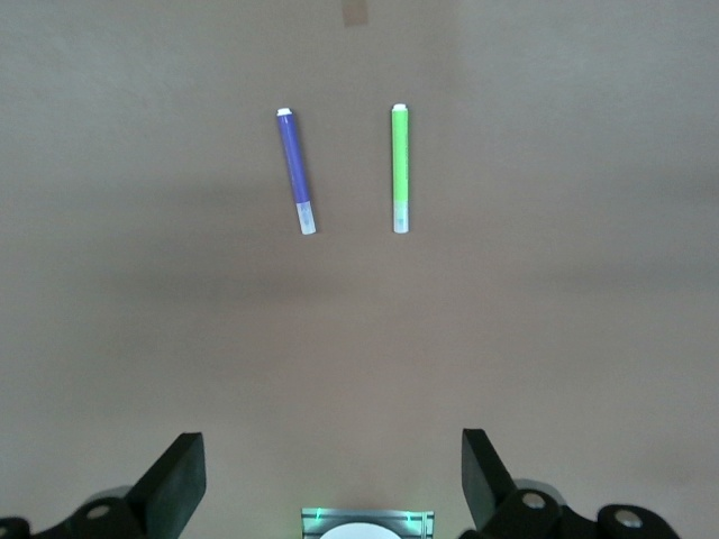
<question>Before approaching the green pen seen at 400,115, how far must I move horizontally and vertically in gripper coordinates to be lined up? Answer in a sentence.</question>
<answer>Shift 0.05 m right and 0.20 m up.</answer>
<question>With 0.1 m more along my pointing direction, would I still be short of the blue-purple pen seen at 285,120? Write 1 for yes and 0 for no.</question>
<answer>1</answer>
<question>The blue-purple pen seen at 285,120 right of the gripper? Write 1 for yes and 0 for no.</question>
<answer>0</answer>
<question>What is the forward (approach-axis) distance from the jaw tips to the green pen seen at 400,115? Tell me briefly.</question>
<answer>Approximately 0.29 m.</answer>
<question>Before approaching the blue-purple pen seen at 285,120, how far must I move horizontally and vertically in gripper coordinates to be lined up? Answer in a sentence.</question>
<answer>Move 0.07 m left and 0.19 m up.</answer>
